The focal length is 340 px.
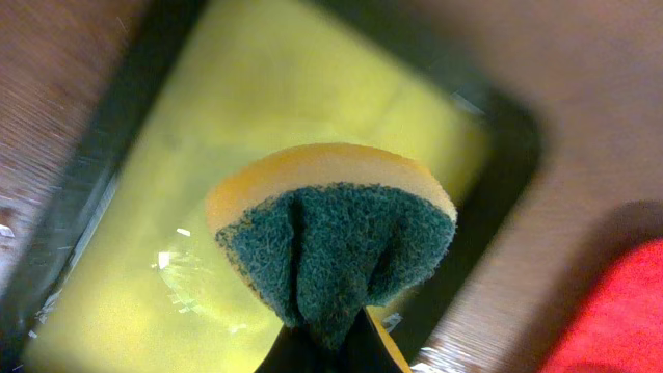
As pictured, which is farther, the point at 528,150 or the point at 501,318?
the point at 501,318

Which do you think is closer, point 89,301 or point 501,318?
point 89,301

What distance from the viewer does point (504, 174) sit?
7.75 inches

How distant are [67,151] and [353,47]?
15.5 centimetres

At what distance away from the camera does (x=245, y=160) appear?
17.7cm

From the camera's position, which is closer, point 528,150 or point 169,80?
point 169,80

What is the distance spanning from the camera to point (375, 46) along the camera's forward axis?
173 millimetres

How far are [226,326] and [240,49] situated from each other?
0.497 feet

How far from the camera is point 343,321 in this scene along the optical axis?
2.87 inches

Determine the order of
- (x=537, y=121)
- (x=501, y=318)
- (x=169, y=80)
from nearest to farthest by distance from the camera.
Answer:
(x=169, y=80) → (x=537, y=121) → (x=501, y=318)

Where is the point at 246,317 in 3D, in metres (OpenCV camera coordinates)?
(-0.049, 0.075, 0.193)

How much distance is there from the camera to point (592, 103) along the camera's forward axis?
7.83 inches

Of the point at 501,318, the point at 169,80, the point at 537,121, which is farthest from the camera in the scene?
the point at 501,318

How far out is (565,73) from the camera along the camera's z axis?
0.194 metres

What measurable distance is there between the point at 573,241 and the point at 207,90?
23.7 cm

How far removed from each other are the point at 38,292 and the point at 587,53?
0.329m

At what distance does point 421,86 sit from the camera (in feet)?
0.590

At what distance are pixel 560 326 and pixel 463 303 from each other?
0.075m

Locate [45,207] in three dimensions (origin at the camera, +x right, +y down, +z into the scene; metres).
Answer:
(-0.147, 0.011, 0.172)

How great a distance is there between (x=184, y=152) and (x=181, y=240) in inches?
1.87

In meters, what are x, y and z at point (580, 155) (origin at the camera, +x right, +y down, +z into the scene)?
(0.152, -0.019, 0.204)

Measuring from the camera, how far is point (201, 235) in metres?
0.181

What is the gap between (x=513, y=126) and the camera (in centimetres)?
19.1
